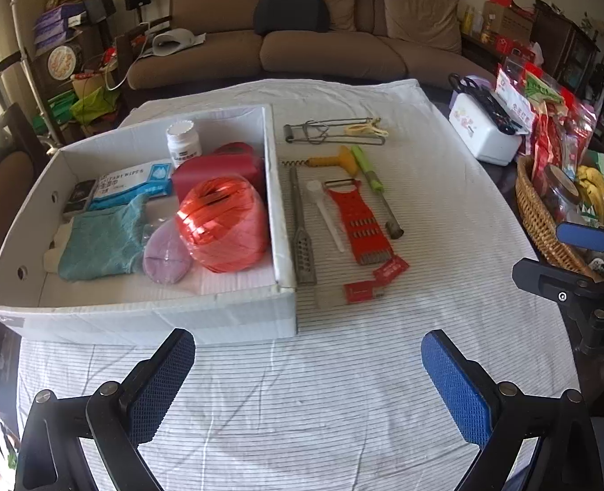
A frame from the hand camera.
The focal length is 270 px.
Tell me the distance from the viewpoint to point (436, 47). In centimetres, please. 117.8 centimetres.
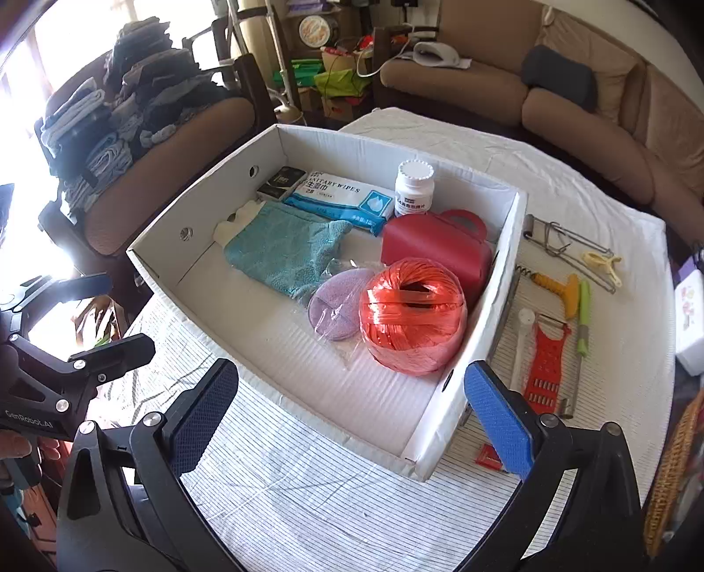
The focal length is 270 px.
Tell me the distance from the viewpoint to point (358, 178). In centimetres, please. 39.9 centimetres.
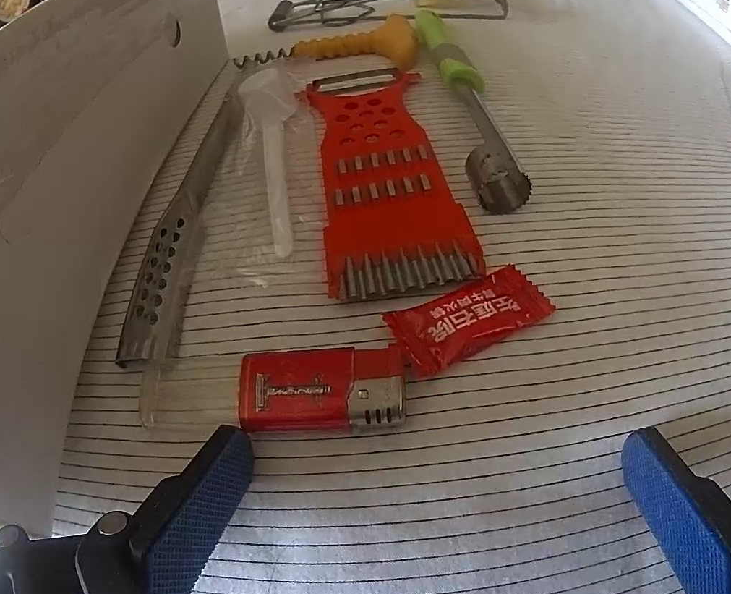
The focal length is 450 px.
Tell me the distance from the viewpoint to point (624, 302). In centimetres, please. 13.0 centimetres.
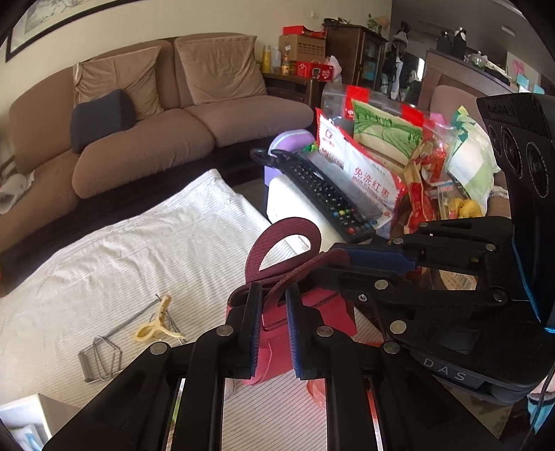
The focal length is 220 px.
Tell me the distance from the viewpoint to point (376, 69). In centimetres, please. 187.7 centimetres.
